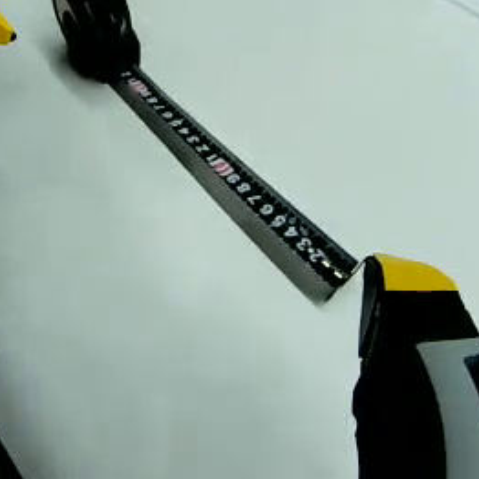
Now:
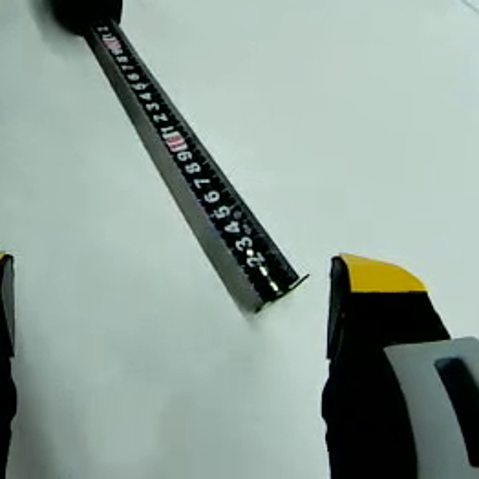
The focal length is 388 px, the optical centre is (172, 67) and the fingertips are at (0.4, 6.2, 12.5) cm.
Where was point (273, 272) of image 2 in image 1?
[335, 262]
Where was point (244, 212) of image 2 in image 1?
[297, 217]
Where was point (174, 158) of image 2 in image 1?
[225, 182]
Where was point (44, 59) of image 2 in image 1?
[75, 111]
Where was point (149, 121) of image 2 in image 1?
[194, 154]
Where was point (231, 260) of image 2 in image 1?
[295, 258]
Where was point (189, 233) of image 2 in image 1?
[249, 246]
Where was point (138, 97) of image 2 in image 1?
[177, 134]
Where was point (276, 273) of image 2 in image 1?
[339, 263]
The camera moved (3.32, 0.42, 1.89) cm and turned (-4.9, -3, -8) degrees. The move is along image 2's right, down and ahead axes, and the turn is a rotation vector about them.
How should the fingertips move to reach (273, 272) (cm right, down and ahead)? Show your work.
Match in image 1: (335, 262)
Lens distortion: too large to triangulate
Depth ≈ 15.6 cm
Right of the camera ≈ 4.6 cm
Down from the camera ≈ 9.4 cm
From the fingertips = (right, down, depth) − fingertips = (4.6, 9.4, 15.6) − (0.4, 6.2, 12.5) = (4.2, 3.2, 3.1) cm
Would the fingertips close on that exact spot? no
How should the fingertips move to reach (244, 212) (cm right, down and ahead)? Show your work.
Match in image 1: (297, 217)
Lens distortion: too large to triangulate
Depth ≈ 18.1 cm
Right of the camera ≈ 3.6 cm
Down from the camera ≈ 7.2 cm
From the fingertips = (right, down, depth) − fingertips = (3.6, 7.2, 18.1) − (0.4, 6.2, 12.5) = (3.2, 1.0, 5.6) cm
Would the fingertips close on that exact spot? no
